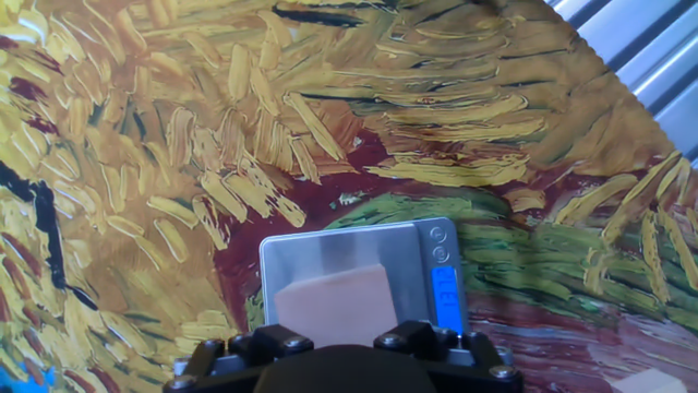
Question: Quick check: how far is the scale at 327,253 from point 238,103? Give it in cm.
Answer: 11.9 cm

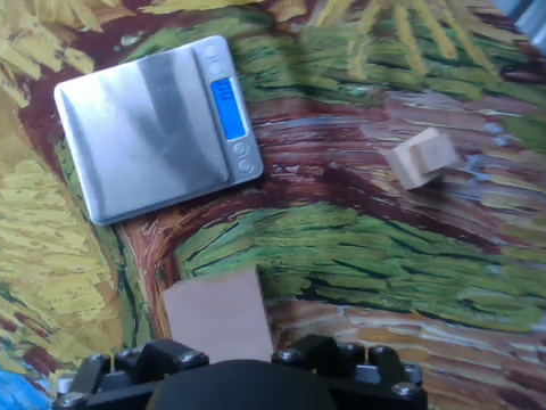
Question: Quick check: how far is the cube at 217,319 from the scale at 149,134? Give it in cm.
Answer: 13.8 cm

